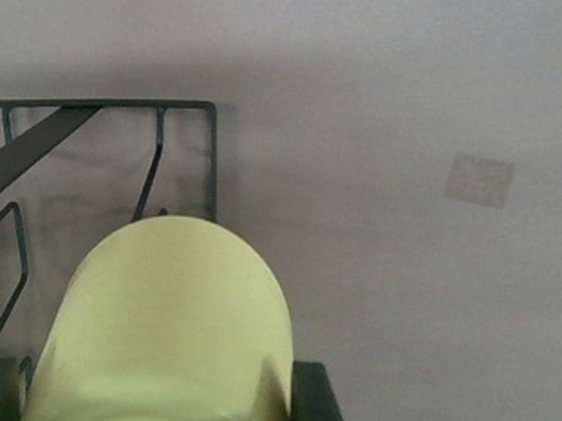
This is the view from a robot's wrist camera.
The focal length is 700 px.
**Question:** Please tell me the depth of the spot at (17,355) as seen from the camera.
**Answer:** It's about 384 millimetres away.

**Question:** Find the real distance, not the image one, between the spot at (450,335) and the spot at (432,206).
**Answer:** Just about 71 millimetres.

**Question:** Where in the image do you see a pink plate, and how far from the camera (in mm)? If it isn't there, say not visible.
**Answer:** not visible

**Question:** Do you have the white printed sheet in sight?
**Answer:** no

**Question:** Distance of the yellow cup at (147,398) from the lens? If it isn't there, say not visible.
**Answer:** About 133 millimetres.

